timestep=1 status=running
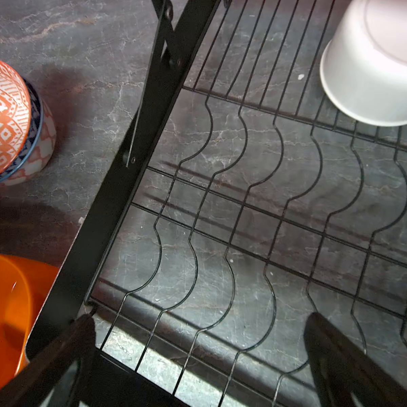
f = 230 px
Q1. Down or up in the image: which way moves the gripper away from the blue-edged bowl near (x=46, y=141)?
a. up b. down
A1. b.

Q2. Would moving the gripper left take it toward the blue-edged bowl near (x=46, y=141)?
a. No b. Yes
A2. b.

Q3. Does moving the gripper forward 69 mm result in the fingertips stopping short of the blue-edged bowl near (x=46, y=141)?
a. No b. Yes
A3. b.

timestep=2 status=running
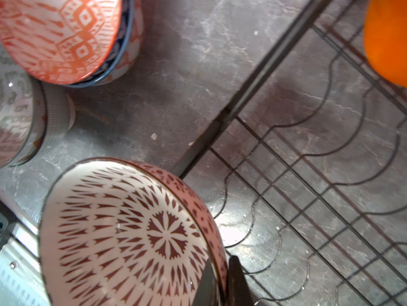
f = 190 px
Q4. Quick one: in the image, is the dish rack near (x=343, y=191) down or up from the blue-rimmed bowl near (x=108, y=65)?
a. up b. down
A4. b.

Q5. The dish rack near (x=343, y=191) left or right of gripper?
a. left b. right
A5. b.

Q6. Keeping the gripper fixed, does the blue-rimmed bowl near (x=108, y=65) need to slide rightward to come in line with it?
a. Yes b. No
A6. a.

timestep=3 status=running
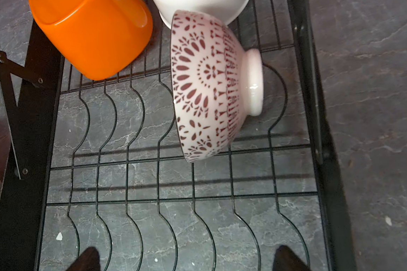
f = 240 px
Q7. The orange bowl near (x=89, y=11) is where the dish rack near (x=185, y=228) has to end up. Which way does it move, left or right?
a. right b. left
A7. b.

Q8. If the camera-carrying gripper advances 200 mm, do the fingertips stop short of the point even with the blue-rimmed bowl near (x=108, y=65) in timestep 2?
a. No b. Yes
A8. a.

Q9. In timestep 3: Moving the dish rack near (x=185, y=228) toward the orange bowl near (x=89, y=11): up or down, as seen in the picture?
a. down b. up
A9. b.

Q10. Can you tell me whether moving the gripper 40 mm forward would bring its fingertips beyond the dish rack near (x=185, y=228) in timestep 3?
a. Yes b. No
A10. b.

